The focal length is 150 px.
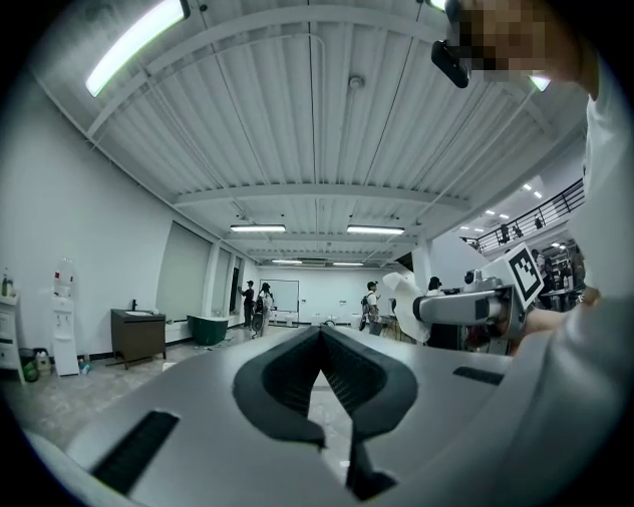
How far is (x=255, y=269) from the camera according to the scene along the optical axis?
5.48 metres

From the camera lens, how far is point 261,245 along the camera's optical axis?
487.0 cm

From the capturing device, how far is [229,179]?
2095 millimetres

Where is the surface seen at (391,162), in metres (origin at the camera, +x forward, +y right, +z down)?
(1.734, 1.004, -1.227)

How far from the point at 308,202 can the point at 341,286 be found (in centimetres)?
346.0

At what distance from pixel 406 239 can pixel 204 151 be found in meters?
5.01

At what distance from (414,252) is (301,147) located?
452.1 cm

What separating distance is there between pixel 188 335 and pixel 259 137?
4.29 meters

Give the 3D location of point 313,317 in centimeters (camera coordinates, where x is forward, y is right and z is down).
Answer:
(499.8, -12.4, 220.8)

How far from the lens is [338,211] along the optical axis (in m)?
3.04

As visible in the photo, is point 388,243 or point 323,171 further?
point 388,243

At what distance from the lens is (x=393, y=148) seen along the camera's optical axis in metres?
1.51

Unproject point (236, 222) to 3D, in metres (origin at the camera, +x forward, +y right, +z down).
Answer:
(3.571, -2.065, -0.784)

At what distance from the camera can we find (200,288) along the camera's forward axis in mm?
3557

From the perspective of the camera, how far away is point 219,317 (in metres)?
4.30

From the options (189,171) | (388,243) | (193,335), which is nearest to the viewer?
(189,171)

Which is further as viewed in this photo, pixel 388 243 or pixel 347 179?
pixel 388 243

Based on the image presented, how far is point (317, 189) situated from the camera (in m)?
2.19

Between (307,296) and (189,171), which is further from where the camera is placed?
(307,296)

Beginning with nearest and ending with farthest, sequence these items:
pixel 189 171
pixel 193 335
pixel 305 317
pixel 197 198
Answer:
1. pixel 189 171
2. pixel 197 198
3. pixel 193 335
4. pixel 305 317

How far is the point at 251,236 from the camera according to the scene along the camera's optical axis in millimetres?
4171

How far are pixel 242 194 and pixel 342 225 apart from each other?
236.4 centimetres

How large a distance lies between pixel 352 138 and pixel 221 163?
5.890 ft
